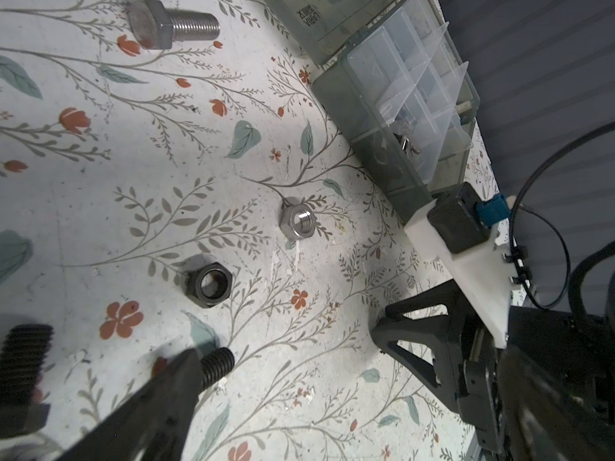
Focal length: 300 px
To carry the silver nut located at [298, 221] over to the black bolt located at [9, 380], should the arm head toward the right side of the frame?
[A] no
[B] yes
A
After rotating the image 180 degrees, would the black bolt located at [9, 380] be shown lower than the silver nut located at [298, 221]?
[A] no
[B] yes
A
From the camera's view, the silver nut located at [298, 221] is not on which side of the black bolt located at [9, 380]: left or right?
[A] left
[B] right
A
